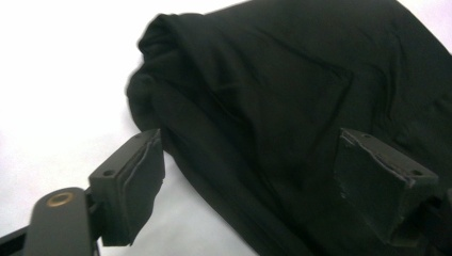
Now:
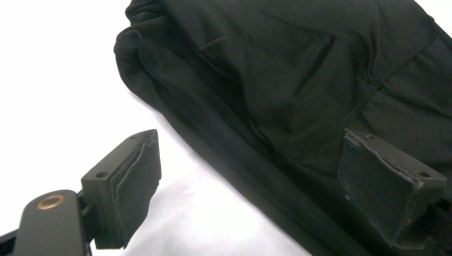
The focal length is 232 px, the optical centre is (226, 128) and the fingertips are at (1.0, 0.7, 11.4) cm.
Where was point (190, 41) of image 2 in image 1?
[203, 79]
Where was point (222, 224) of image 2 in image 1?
out of view
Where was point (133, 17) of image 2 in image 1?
[146, 50]
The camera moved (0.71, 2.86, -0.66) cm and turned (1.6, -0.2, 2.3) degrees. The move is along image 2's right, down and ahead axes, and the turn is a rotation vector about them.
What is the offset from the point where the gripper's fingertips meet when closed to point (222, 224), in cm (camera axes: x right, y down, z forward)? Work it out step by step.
Same point in image 1: out of view, so can't triangulate
Depth by eye ≈ 12.2 cm
Right of the camera = (x − centre x) × depth / focal length = (222 − 226) × 12.2 / 232 = -0.2 cm
Down from the camera = (y − centre y) × depth / focal length = (224 − 128) × 12.2 / 232 = 5.0 cm
From the fingertips = (right, down, depth) − fingertips = (-0.2, 5.0, 12.2) − (1.0, 0.7, 11.4) = (-1.2, 4.3, 0.8) cm
Between the fingers? no
